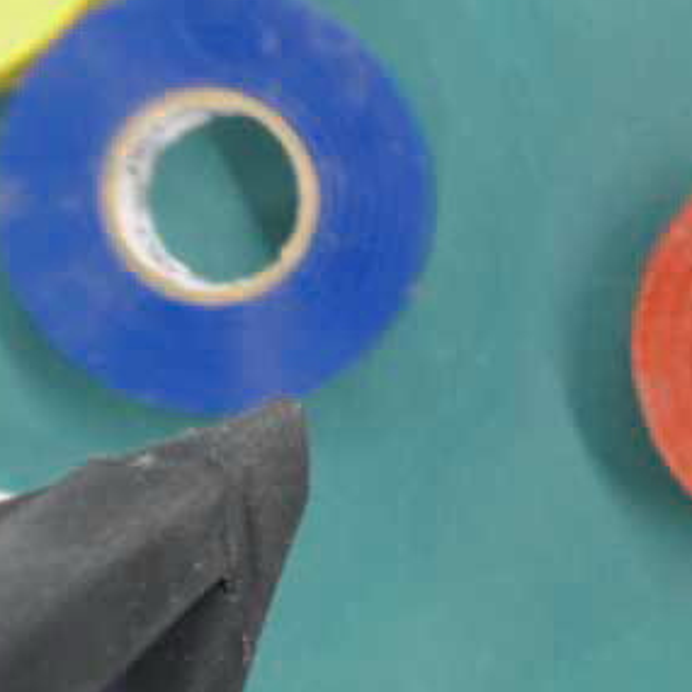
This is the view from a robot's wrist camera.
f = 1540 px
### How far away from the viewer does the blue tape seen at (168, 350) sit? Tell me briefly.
The distance from the camera to the blue tape seen at (168, 350) is 27.0 cm.

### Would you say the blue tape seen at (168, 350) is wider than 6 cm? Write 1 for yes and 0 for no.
1

